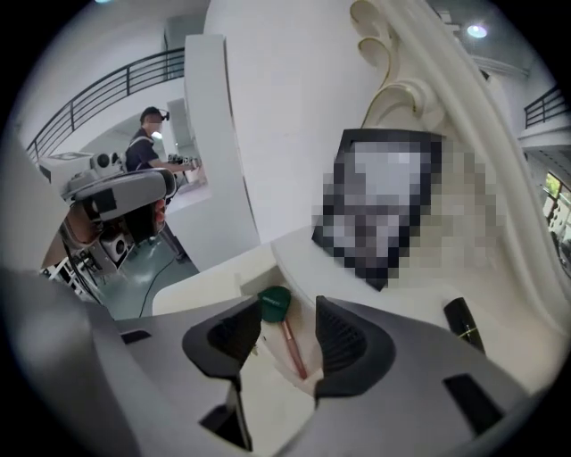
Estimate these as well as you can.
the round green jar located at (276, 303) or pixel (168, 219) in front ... round green jar located at (276, 303)
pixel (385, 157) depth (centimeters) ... 10.7
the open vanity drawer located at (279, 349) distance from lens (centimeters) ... 14.8
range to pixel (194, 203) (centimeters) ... 81.4
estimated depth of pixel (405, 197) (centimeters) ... 9.6
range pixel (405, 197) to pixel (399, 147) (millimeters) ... 49
